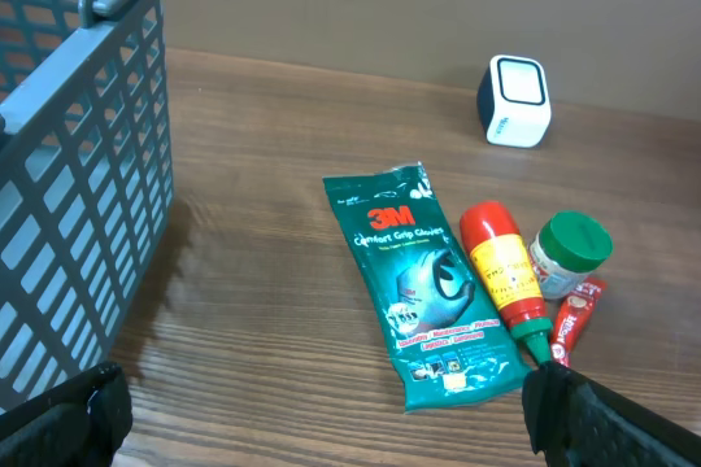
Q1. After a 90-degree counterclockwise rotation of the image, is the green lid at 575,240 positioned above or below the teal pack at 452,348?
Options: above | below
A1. above

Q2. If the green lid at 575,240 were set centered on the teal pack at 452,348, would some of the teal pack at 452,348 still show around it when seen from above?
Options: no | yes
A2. yes

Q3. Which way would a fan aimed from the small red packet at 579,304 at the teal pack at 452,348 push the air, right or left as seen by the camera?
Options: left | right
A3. left

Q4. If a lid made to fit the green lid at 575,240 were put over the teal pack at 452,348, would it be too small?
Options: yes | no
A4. yes

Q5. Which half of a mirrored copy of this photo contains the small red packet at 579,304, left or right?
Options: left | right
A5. left

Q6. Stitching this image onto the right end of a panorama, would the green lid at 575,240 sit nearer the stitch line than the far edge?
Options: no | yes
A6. no

